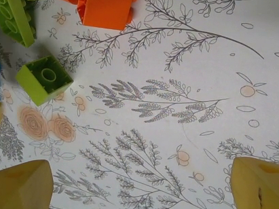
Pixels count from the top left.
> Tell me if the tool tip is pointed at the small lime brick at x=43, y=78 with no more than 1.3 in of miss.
no
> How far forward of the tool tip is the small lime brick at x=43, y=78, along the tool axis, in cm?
12.3
